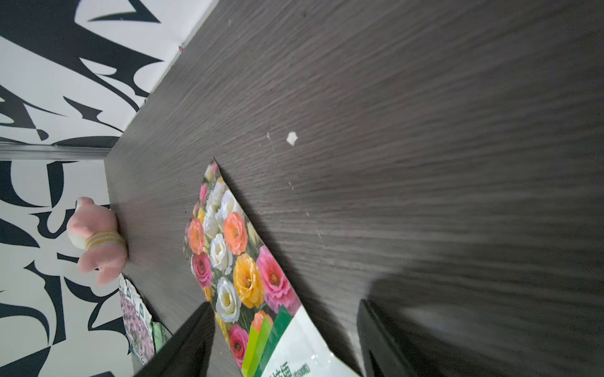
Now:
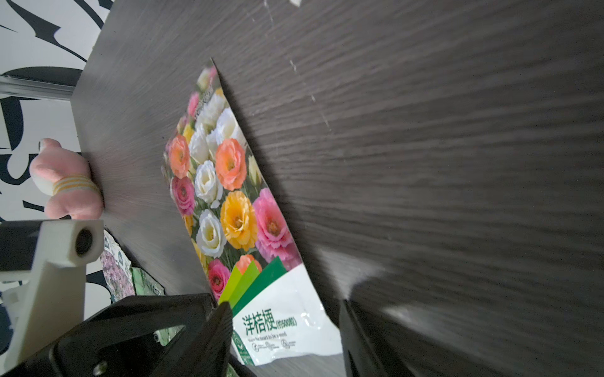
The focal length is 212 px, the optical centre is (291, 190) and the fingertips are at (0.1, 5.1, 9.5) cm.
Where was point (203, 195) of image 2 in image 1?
[217, 265]
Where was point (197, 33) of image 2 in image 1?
[215, 141]
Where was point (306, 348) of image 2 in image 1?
out of view
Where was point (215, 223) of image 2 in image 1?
[230, 288]
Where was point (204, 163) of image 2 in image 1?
[216, 237]
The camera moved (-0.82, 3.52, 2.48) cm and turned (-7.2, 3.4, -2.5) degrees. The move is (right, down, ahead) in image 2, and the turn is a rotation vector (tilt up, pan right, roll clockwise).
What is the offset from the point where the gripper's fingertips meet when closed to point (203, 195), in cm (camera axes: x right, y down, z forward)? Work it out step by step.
Match in image 1: (217, 265)
Lens distortion: small, but non-square pixels can throw off triangulation
Depth by eye ≈ 15.1 cm
Right of the camera = (x - centre x) * depth / focal length = (203 - 291) * 15.1 / 212 = -6.3 cm
Down from the camera = (y - centre y) * depth / focal length = (195 - 190) * 15.1 / 212 = 0.4 cm
From the fingertips = (right, down, depth) - fingertips = (-6.3, 0.4, 15.1) - (0.1, 5.1, 9.5) = (-6.4, -4.7, 5.6) cm
Would closing now pinch that exact spot? no
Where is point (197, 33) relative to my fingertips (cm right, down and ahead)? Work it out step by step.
Match in image 1: (215, 141)
Lens distortion: small, but non-square pixels can throw off triangulation
Depth by eye ≈ 14.1 cm
Right of the camera ≈ -6.3 cm
Down from the camera ≈ -9.8 cm
From the fingertips = (right, down, depth) - fingertips = (-6.3, -9.8, 14.1) - (0.1, 5.1, 9.5) = (-6.4, -14.9, 4.6) cm
Would closing now pinch that exact spot? no
